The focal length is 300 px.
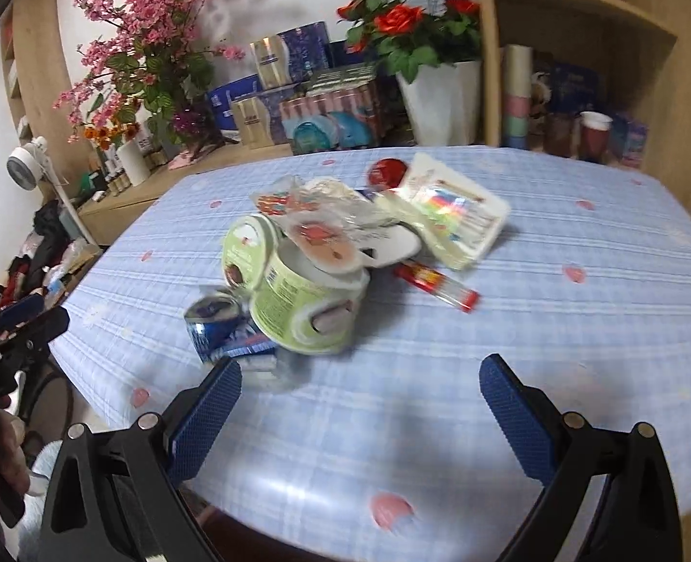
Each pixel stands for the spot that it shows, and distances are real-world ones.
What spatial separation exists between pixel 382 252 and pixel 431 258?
0.238ft

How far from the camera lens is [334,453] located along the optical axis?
0.588 ft

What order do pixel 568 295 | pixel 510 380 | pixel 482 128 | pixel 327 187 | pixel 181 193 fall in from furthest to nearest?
pixel 181 193 > pixel 482 128 > pixel 327 187 > pixel 568 295 > pixel 510 380

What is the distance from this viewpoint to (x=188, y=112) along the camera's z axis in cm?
84.7

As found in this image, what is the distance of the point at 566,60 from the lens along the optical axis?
1.499 feet

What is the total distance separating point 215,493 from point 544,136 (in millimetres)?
770

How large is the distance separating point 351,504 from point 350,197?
274 mm

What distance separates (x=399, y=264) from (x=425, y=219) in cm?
5.2

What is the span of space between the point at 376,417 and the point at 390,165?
0.29 m

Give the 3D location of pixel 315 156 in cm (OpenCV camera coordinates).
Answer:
(-6.4, -25.2, 56.7)

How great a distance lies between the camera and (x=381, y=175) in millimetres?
339

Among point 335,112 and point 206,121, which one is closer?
point 335,112

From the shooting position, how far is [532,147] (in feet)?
1.66

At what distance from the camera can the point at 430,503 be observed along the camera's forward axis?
0.14m

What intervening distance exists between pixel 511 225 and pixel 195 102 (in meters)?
1.10

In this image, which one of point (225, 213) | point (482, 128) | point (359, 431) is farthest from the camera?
point (482, 128)

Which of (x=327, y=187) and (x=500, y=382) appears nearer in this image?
(x=500, y=382)

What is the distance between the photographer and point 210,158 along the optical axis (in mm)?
891

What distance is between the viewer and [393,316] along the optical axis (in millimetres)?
253

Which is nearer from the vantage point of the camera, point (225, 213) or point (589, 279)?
point (589, 279)

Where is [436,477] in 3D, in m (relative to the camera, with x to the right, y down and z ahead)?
(0.056, 0.126, 0.153)

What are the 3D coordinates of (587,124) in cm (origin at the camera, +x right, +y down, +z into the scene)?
(47.7, -31.2, 38.0)

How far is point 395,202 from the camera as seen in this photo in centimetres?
29.0
